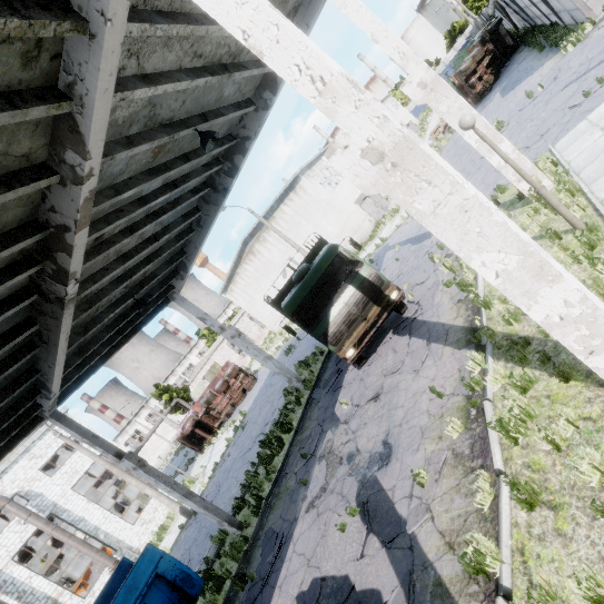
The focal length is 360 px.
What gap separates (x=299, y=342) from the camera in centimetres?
2721

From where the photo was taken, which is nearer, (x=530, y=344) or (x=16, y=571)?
(x=530, y=344)

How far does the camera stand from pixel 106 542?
24548 millimetres

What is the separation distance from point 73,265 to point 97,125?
2974 millimetres

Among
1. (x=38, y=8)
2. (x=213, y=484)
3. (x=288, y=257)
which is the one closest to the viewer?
(x=38, y=8)

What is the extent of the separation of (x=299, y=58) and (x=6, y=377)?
10.2 m

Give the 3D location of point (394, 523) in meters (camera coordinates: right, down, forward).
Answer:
(1.72, 4.11, 6.40)

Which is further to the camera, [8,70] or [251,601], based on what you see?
[251,601]

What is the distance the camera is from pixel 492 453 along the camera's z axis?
540 cm

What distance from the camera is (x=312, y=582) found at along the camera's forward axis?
7354 mm

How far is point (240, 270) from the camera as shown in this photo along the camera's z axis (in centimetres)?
3686

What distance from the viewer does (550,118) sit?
1295 cm

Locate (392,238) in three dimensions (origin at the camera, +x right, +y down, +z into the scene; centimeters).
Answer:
(585, -405, 2288)

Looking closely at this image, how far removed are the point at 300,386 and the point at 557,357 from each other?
13.3 meters

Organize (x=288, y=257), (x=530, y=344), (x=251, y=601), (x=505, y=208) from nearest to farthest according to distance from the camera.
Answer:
1. (x=530, y=344)
2. (x=251, y=601)
3. (x=505, y=208)
4. (x=288, y=257)

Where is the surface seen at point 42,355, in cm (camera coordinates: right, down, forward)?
(-663, 139, 936)

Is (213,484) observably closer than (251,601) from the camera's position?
No

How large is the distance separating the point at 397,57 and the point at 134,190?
7.20 meters

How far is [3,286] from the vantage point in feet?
21.3

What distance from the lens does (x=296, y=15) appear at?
9.32 meters

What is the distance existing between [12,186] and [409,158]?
522 centimetres

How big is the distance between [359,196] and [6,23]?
31748mm

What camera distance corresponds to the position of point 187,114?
832 centimetres
